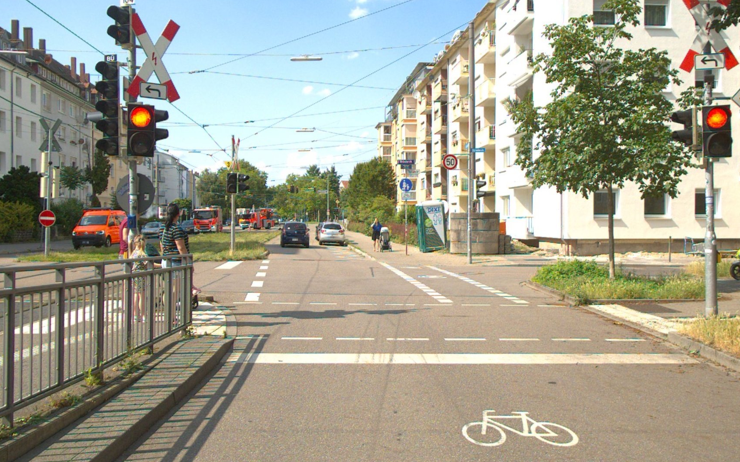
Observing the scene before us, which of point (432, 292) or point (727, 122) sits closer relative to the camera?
point (432, 292)

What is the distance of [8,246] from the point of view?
42985 mm

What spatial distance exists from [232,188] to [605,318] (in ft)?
60.8

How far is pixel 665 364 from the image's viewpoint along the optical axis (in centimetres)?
733

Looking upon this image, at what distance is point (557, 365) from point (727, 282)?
11999 mm

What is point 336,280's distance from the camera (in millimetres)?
17948

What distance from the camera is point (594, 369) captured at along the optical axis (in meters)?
7.17

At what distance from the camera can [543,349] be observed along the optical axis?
8156 mm

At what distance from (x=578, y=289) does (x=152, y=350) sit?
8.43 meters

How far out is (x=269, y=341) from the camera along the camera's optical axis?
341 inches

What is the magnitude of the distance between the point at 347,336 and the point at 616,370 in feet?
11.2

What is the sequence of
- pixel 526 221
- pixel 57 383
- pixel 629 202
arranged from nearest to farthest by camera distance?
pixel 57 383, pixel 629 202, pixel 526 221

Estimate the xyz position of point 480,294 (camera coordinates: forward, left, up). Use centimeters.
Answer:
(1465, -231, -127)

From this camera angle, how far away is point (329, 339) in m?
8.85

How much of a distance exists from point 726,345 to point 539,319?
3.24 m

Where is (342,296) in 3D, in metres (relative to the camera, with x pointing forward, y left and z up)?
(14.13, 0.55, -1.26)

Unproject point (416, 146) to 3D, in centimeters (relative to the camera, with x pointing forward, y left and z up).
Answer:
(7569, -507, 875)

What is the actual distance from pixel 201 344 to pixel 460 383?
3.02m

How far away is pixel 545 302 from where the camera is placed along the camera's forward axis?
13249 mm

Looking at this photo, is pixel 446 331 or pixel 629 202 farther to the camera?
pixel 629 202

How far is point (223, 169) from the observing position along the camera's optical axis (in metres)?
27.1

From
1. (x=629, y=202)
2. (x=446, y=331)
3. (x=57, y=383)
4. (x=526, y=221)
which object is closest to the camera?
(x=57, y=383)

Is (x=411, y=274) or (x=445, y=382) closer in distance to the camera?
(x=445, y=382)
